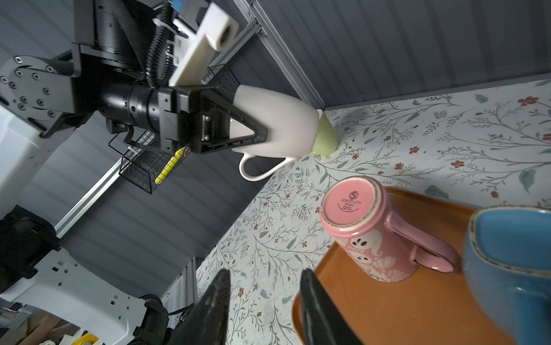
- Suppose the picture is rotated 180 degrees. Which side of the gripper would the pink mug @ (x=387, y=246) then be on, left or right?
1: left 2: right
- 1
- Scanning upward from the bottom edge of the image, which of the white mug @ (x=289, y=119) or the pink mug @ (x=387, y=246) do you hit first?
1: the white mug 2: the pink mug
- 2
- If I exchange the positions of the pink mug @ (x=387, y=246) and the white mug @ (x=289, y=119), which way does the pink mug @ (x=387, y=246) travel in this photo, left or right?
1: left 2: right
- 1
